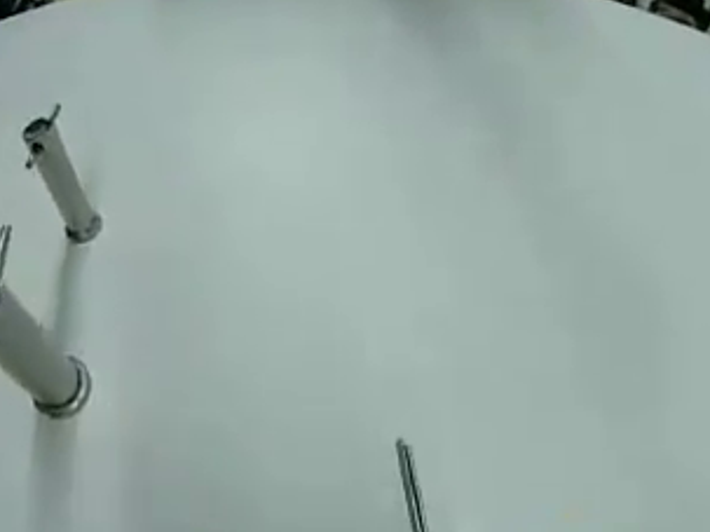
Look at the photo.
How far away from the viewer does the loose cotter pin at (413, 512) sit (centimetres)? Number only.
15.0

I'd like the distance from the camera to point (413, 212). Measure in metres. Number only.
0.232

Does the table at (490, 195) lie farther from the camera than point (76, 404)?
Yes.

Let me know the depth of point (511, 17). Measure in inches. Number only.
15.6

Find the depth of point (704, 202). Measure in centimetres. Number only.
27.9

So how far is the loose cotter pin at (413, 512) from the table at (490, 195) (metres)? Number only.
0.159

